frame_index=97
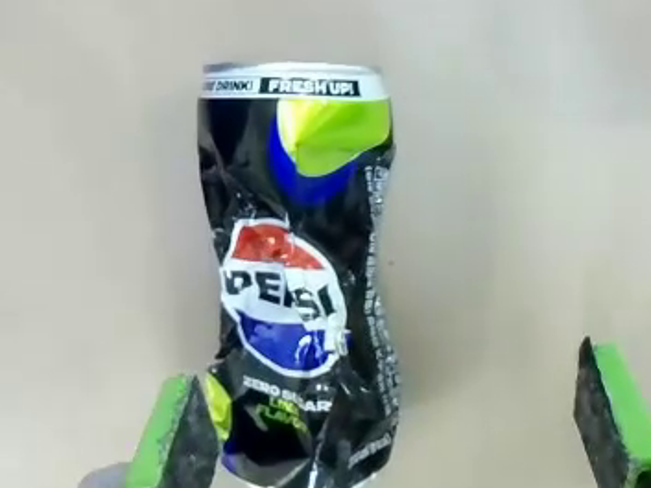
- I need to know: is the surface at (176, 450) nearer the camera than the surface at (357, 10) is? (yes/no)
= yes
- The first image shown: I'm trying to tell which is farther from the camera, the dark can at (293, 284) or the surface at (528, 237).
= surface at (528, 237)
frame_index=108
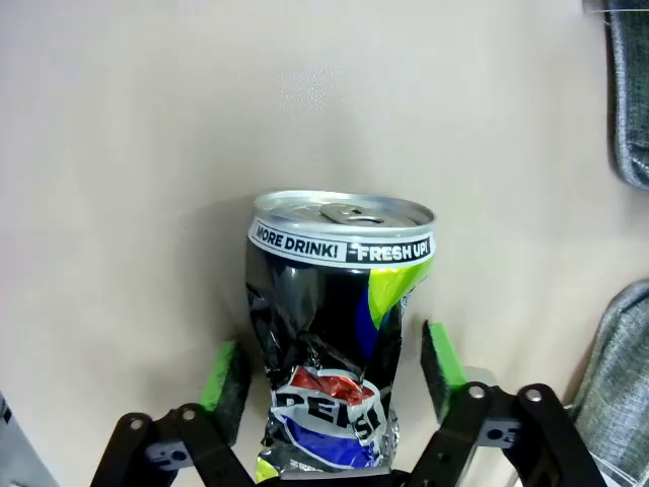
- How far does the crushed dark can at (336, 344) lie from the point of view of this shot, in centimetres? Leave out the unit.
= 9.9
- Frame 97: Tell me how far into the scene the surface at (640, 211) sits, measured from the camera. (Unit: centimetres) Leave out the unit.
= 21.5
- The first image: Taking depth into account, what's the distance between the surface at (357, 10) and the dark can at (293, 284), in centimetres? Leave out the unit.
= 9.6
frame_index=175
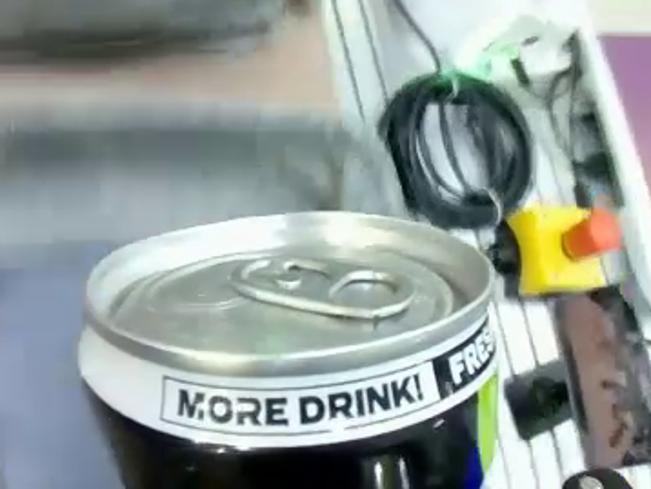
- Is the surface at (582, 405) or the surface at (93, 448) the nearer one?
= surface at (93, 448)
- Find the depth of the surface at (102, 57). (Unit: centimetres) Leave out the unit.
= 36.3
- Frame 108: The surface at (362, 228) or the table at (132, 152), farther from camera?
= table at (132, 152)
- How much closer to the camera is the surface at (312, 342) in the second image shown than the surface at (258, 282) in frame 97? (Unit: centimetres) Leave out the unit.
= 9.2
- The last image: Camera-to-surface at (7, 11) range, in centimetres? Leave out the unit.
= 29.4
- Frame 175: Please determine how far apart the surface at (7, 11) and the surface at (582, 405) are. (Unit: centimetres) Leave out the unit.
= 49.2
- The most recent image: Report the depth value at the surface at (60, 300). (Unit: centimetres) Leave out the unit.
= 30.2
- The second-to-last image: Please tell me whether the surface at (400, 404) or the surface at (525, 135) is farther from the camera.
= surface at (400, 404)
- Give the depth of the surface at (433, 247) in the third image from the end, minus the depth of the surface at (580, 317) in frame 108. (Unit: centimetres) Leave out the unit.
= 5.9
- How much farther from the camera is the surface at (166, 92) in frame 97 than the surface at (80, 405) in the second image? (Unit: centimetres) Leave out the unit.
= 7.6
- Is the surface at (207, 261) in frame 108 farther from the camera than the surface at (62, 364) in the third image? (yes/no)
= no
